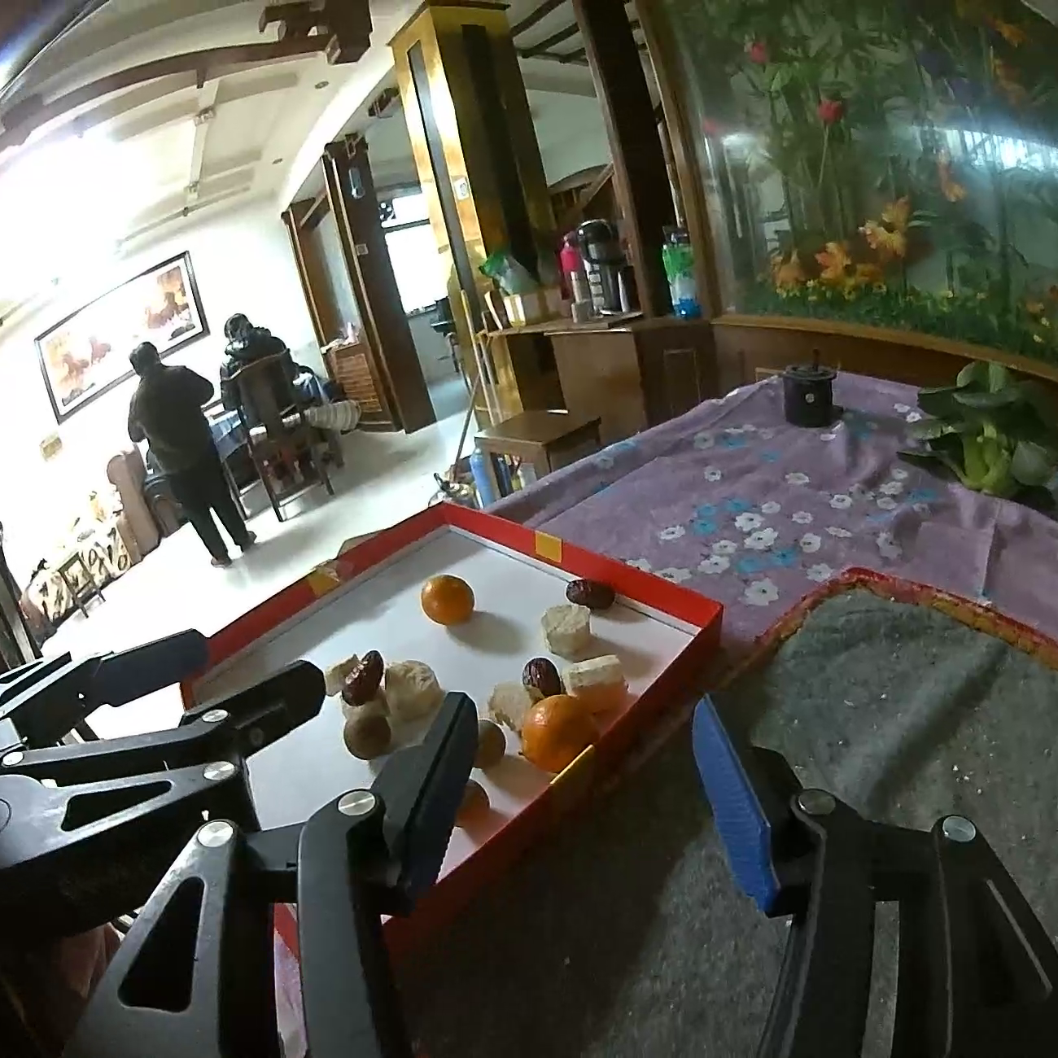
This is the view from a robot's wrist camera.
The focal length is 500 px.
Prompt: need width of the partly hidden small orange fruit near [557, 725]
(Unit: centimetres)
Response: Approx. 3.3 centimetres

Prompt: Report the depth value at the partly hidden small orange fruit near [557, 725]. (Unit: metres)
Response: Approx. 0.197 metres

